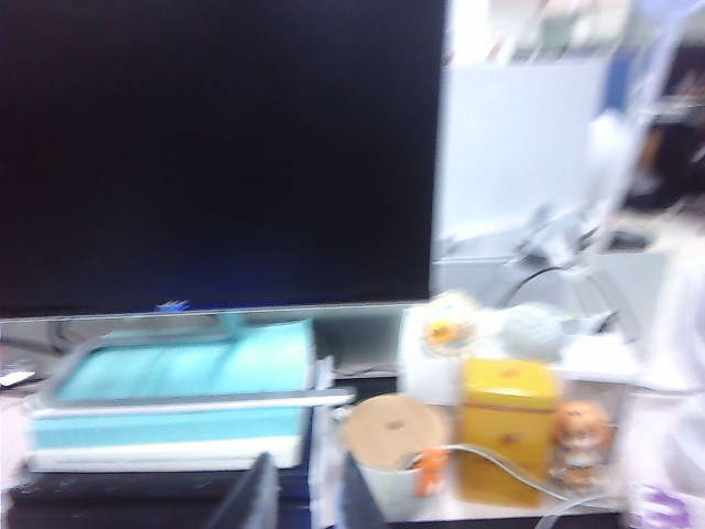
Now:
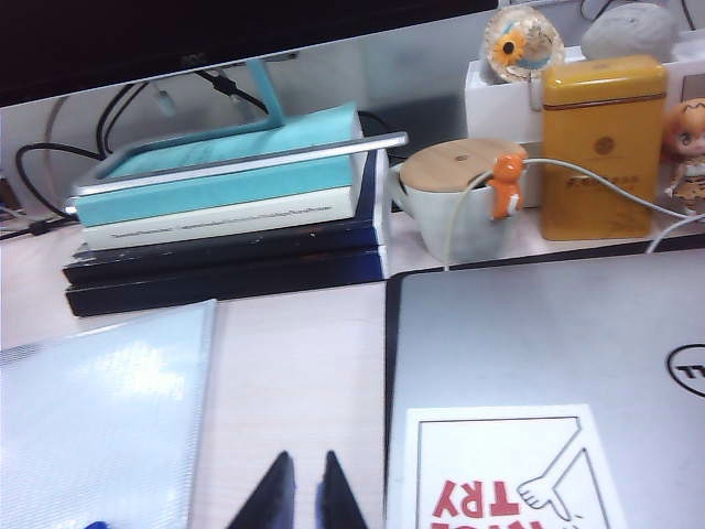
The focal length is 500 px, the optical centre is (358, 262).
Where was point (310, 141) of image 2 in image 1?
[262, 380]
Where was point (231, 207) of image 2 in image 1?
[182, 446]
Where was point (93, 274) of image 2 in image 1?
[31, 500]
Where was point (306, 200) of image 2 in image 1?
[252, 447]
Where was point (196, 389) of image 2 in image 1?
out of view
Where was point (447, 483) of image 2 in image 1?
out of view
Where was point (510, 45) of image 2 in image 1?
[440, 332]
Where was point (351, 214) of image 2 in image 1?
[291, 463]
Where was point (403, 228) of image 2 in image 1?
[336, 460]
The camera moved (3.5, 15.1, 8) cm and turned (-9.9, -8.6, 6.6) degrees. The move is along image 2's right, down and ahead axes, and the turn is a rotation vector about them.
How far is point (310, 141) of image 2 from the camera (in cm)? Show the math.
Match in image 1: (262, 380)
Lens distortion: small
Corrected for the turn = (262, 380) rotated by (9.9, 8.6, -6.6) degrees = (348, 296)
Parallax in y = 296 - 141 = 155 px
Pixels from centre = 296 - 262 = 34 px
Depth = (focal length * move down - pixels from centre * move ahead) / parallax = (500 * 15.1 - 34 * 8) / 155 = (7550 - 272) / 155 = 7278 / 155 = 47.0 cm
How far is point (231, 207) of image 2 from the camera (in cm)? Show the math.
Match in image 1: (182, 446)
Lens distortion: small
Corrected for the turn = (182, 446) rotated by (9.9, 8.6, -6.6) degrees = (284, 361)
Parallax in y = 361 - 207 = 154 px
Pixels from centre = 361 - 262 = 99 px
Depth = (focal length * move down - pixels from centre * move ahead) / parallax = (500 * 15.1 - 99 * 8) / 154 = (7550 - 792) / 154 = 6758 / 154 = 43.9 cm
